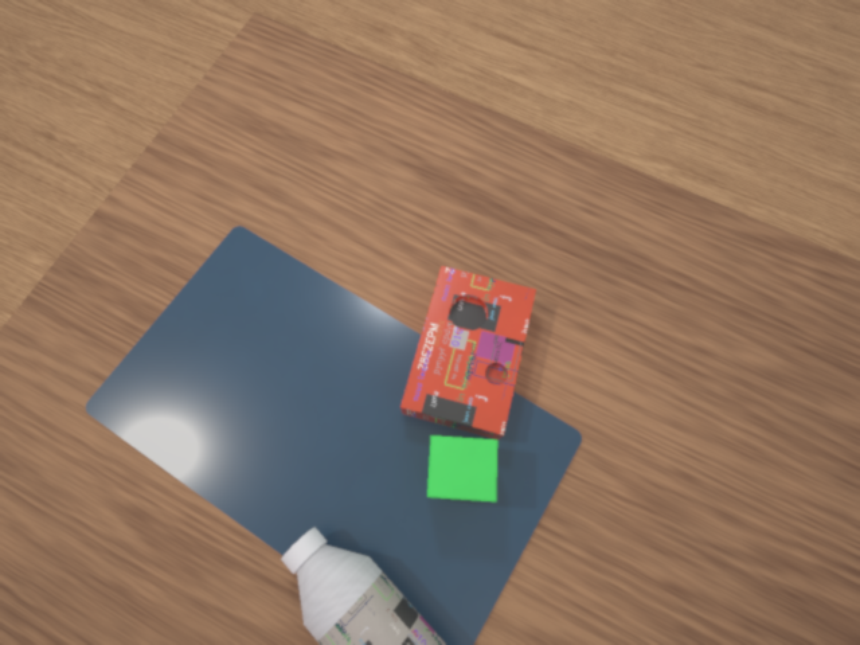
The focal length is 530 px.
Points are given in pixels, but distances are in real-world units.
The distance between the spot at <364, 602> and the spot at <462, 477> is 0.10 meters.
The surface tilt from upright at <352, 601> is 73 deg.
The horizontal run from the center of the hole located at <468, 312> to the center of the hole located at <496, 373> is 0.05 meters.
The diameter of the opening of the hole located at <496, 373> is 0.02 meters.
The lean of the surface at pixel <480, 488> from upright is 90 deg.
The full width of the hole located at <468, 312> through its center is 0.03 meters.
